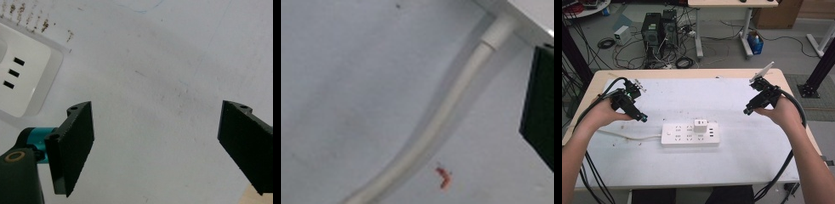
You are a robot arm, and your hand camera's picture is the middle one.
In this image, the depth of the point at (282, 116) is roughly 0.209 m.
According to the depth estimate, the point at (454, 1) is 0.217 m from the camera.
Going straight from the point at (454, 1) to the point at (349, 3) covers 0.056 m.
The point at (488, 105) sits 0.223 m from the camera.
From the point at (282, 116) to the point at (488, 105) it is 0.109 m.
